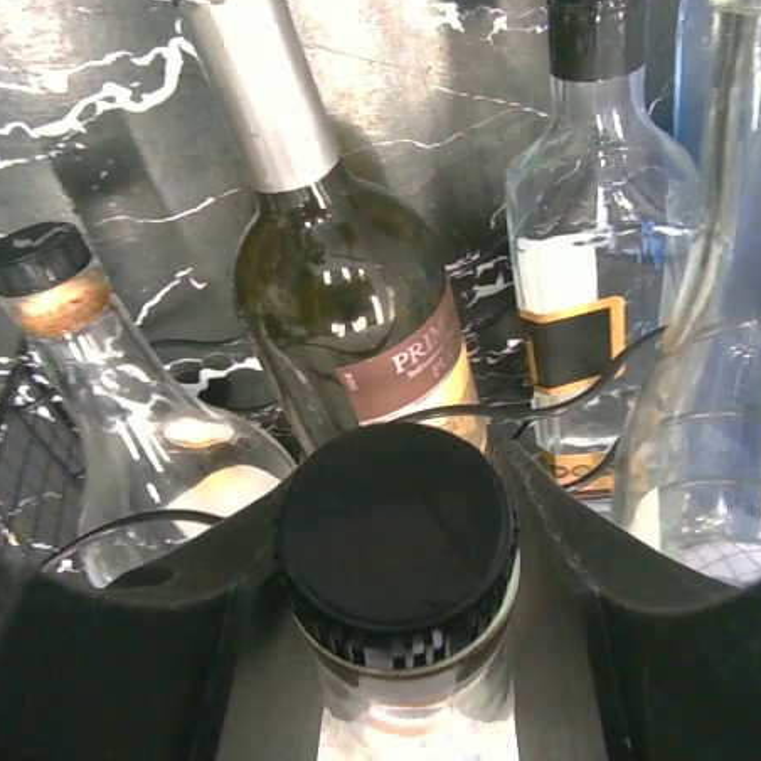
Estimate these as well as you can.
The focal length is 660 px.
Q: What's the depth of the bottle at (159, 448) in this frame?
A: About 0.238 m
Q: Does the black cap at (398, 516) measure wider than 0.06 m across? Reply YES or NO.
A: NO
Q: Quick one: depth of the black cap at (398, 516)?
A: About 0.087 m
